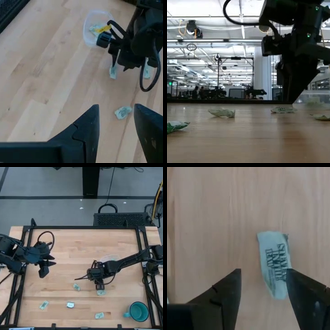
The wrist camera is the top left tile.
i need the depth for the point at (148, 42) -> 25.7 cm
In this image, which is closer: the point at (3, 84) or the point at (70, 37)? -> The point at (3, 84)
What's the z-distance of the point at (27, 94) from the camera? -> 44.4 cm
Depth reading at the point at (67, 124)? -> 41.1 cm
Straight-line distance, the point at (3, 84) to the point at (27, 94)? -> 7.7 cm
